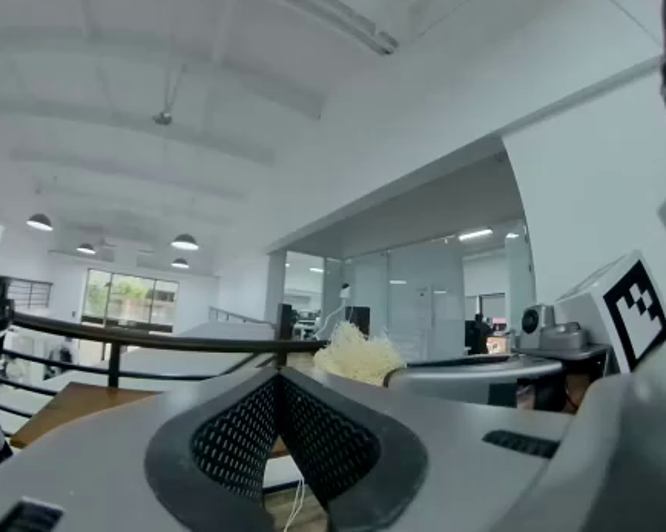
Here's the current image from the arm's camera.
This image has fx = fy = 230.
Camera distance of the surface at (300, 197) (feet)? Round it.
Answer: 9 ft
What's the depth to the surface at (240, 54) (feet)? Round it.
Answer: 6 ft
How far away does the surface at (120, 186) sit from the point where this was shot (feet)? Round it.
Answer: 12 ft
